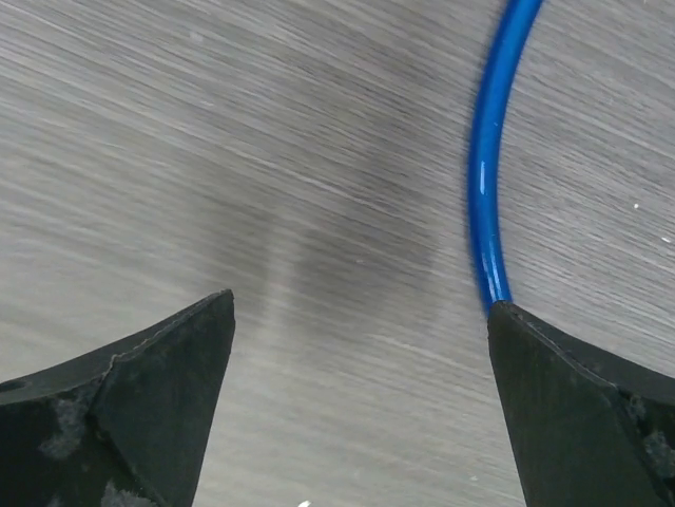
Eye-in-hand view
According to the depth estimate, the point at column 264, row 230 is 19.2 centimetres from the camera.
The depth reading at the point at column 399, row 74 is 18.2 centimetres.
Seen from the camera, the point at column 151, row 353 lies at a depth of 9.8 centimetres.
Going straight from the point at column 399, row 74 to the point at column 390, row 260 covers 7.6 centimetres.
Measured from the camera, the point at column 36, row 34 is 17.8 centimetres away.
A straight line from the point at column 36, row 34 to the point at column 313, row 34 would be 10.4 centimetres long.
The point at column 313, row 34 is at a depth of 17.9 centimetres.
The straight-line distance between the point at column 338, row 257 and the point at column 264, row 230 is 3.3 centimetres.
